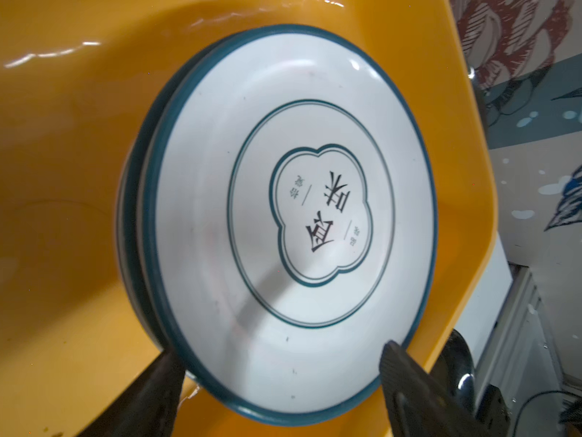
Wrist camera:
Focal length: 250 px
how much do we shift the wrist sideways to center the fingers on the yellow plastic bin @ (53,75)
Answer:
left 105 millimeters
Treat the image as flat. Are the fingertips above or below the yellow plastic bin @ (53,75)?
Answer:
below
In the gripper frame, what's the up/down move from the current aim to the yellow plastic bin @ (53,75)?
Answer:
up 90 millimeters
